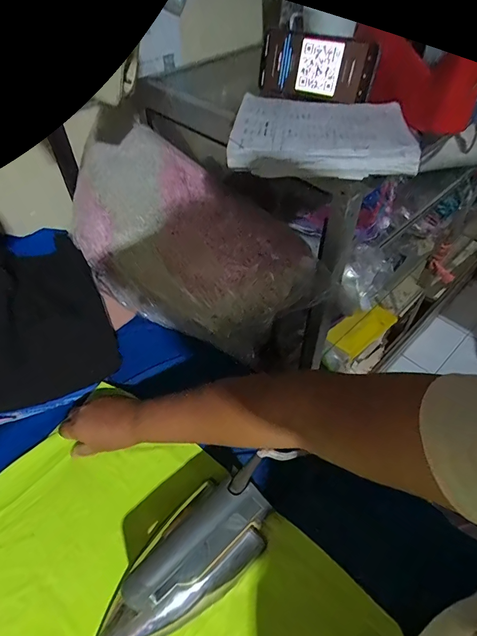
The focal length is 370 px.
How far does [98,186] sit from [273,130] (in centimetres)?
28.2

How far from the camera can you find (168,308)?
0.550 metres

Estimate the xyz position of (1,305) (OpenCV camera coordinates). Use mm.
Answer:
(-339, -18, 536)

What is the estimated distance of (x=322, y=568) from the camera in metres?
0.420

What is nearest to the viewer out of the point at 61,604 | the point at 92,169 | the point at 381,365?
the point at 61,604

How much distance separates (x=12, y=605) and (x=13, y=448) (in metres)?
0.219

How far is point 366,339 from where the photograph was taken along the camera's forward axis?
3.989ft

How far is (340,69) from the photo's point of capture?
1.744 feet

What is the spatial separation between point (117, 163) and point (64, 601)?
0.561m

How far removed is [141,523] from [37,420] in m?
0.241

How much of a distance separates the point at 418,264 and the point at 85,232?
106.4 centimetres

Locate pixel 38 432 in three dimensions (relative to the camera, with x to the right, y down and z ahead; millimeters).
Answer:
(-308, 176, 576)

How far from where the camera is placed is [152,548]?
448mm

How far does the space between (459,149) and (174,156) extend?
71.2cm

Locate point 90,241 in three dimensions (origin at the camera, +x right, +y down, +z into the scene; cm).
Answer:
(-22.3, -11.5, 56.5)

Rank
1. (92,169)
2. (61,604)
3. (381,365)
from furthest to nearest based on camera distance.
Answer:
(381,365)
(92,169)
(61,604)

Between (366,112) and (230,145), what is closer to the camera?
(230,145)

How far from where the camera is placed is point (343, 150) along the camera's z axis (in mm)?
401

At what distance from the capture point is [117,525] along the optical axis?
456mm

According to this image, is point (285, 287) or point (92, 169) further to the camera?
point (92, 169)

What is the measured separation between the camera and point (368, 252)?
0.603m

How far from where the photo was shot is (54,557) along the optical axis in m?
0.426

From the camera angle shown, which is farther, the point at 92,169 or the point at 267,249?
the point at 92,169
